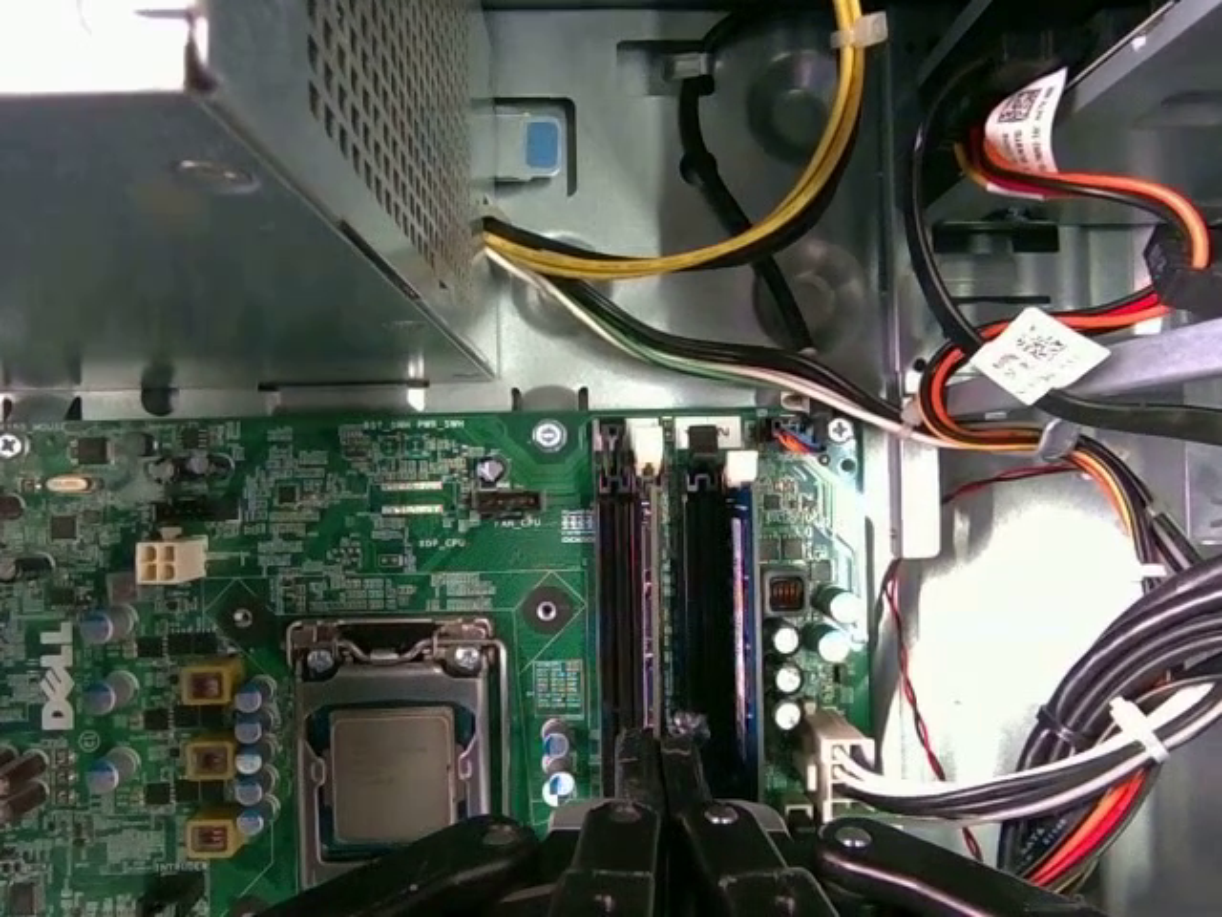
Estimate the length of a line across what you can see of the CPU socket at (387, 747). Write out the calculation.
Real size ≈ 5.1 cm
Opposite edges: (296, 754), (507, 740)
Apparent size = sqrt((507 - 296)^2 + (754 - 740)^2) = 211 px
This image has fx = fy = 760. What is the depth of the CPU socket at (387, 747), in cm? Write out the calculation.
Depth = focal length * real size / apparent size = 760 * 5.1 / 211 = 18.4 cm
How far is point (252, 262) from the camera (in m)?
0.09
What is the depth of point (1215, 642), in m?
0.13
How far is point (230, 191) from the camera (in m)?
0.06
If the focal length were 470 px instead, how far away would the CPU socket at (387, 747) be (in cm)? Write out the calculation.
Depth = focal length * real size / apparent size = 470 * 5.1 / 211 = 11.4 cm
